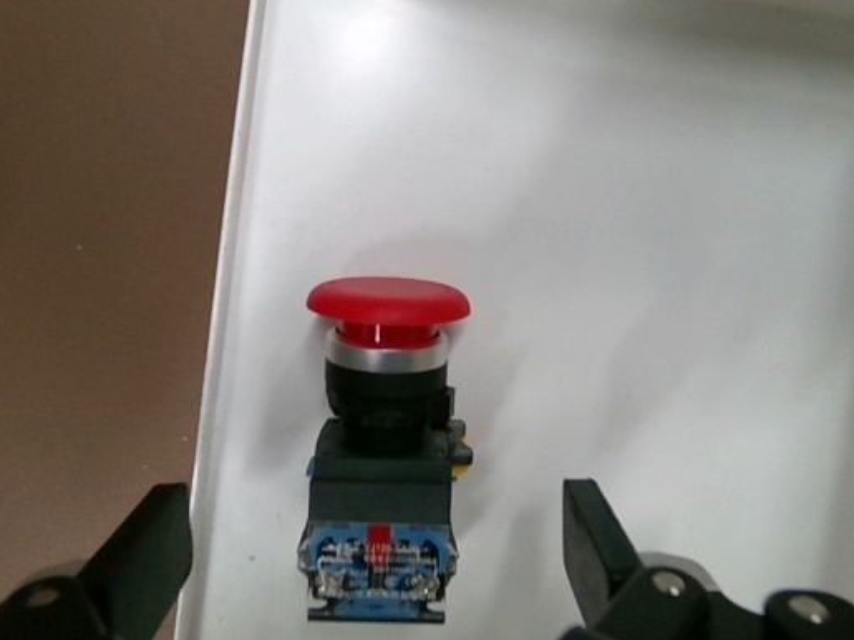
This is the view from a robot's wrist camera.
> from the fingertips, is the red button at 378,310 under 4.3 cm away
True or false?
False
